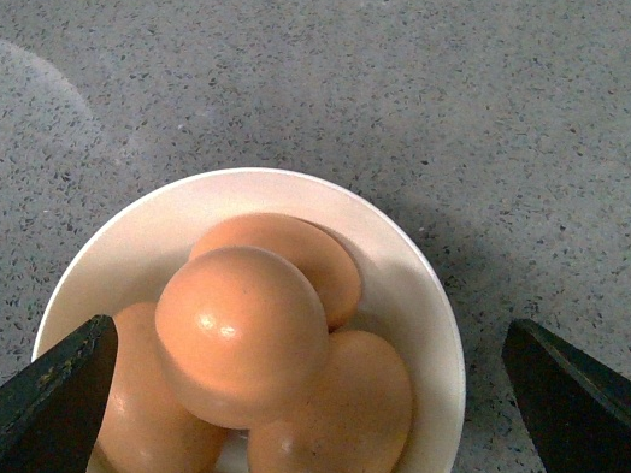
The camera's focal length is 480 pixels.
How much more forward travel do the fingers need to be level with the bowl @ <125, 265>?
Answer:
Approx. 0.051 metres
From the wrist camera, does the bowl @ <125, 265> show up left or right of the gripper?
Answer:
Left
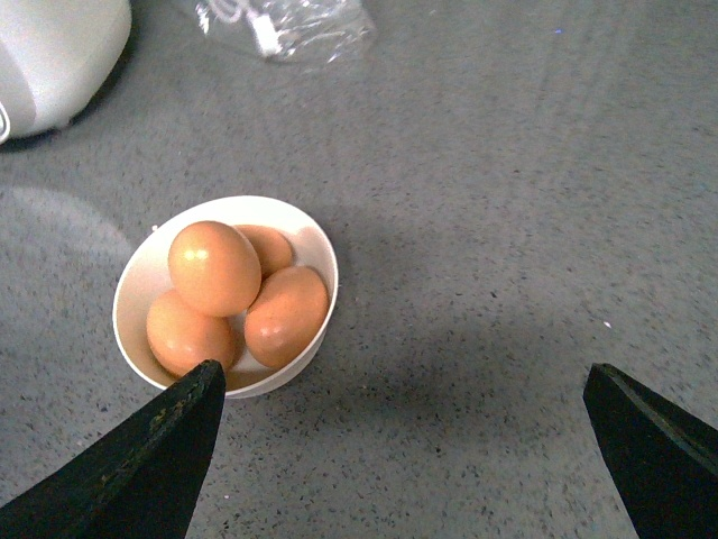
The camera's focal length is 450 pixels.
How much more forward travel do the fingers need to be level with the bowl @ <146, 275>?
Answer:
Approx. 0.138 metres
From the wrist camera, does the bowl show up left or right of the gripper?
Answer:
Left
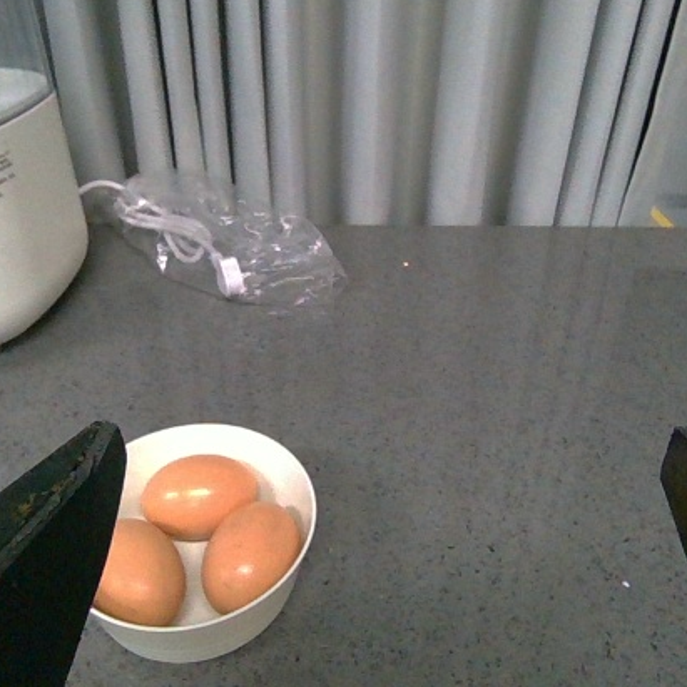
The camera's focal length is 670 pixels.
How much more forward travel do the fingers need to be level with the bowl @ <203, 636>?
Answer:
Approx. 0.086 metres
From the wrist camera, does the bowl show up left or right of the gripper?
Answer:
Left
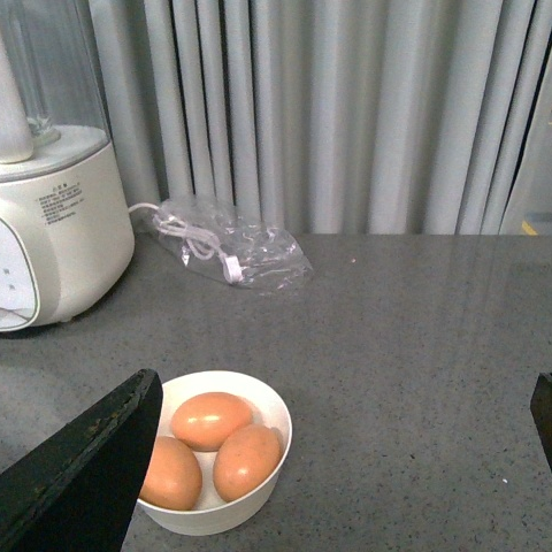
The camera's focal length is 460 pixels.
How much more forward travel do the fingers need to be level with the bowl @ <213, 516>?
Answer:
Approx. 0.085 metres
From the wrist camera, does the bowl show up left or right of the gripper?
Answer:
Left
